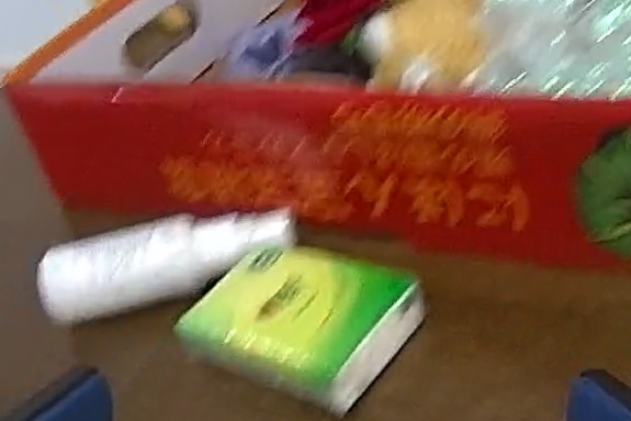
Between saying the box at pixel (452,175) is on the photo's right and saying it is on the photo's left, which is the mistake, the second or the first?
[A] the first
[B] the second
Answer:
B
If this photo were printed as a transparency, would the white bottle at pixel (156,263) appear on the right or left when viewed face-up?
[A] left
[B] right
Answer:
A
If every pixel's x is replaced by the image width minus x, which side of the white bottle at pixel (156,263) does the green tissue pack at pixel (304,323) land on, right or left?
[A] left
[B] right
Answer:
A
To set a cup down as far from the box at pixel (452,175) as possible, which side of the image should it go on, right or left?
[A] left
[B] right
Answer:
A
